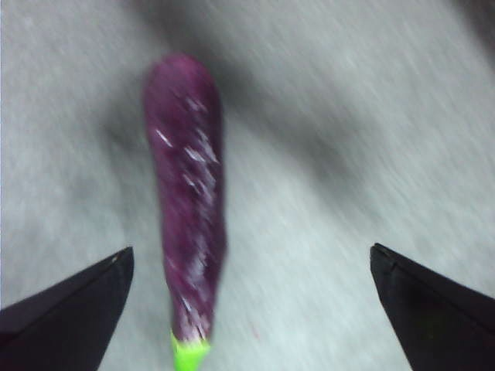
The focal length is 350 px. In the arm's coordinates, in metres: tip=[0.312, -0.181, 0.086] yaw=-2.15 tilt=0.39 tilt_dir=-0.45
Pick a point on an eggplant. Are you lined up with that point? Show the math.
Eggplant: at (189, 224)
Where the gripper would land: (260, 234)
Error right in the picture ≈ -0.034 m
Error up in the picture ≈ 0.009 m
Picture right, in the arm's axes = (cos(yaw), sin(yaw)) = (cos(-2.15), sin(-2.15)) = (-0.547, -0.837)
Picture up, in the arm's axes = (-sin(yaw), cos(yaw)) = (0.837, -0.547)
Move = error right × picture right + error up × picture up = -0.034 × (-0.547, -0.837) + 0.009 × (0.837, -0.547) = (0.026, 0.024) m
Goal = tip + move = (0.312, -0.181) + (0.026, 0.024) = (0.338, -0.157) m
Distance to move = √(0.026² + 0.024²) = 0.035 m
Lined up (within 0.02 m)? 0.035 ≥ 0.02, so no
